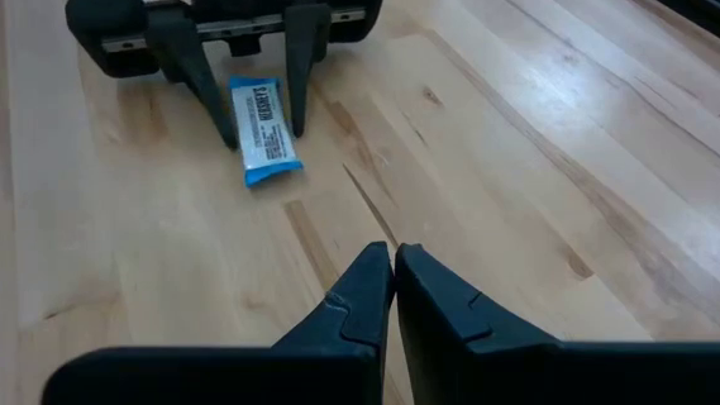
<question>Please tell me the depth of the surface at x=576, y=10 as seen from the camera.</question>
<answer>That's 14.8 in.</answer>
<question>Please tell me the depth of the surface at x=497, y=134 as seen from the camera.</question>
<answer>That's 11.0 in.</answer>
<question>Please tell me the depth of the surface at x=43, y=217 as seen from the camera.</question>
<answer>That's 8.9 in.</answer>
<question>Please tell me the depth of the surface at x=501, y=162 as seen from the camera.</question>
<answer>That's 10.4 in.</answer>
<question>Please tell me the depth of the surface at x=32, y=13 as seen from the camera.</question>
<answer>That's 13.1 in.</answer>
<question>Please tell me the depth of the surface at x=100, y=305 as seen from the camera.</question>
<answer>That's 7.8 in.</answer>
